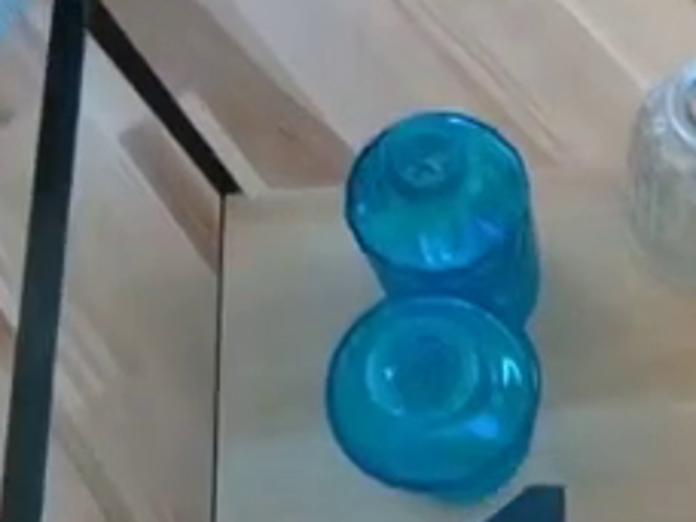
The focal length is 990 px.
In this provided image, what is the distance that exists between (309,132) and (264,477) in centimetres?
18.8

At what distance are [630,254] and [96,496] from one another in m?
0.257

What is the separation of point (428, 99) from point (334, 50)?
5.8cm

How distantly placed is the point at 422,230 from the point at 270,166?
199mm

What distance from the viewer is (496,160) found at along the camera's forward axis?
0.340 m

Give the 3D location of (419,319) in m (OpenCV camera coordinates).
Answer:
(0.023, 0.018, 0.323)

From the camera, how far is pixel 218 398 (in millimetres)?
428

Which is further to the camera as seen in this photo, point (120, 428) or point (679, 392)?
point (120, 428)

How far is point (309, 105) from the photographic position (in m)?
0.530

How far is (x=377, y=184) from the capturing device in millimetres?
340

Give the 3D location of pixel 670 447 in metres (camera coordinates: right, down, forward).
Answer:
(0.125, 0.073, 0.374)

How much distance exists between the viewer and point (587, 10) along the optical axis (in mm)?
517

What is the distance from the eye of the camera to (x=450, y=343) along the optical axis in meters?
0.316

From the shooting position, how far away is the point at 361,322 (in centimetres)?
33.6

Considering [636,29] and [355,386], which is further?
[636,29]

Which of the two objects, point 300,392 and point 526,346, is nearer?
point 526,346

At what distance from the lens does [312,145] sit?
1.705 ft

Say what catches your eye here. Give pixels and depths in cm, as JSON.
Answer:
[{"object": "shelf", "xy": [642, 483], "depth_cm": 37.2}]
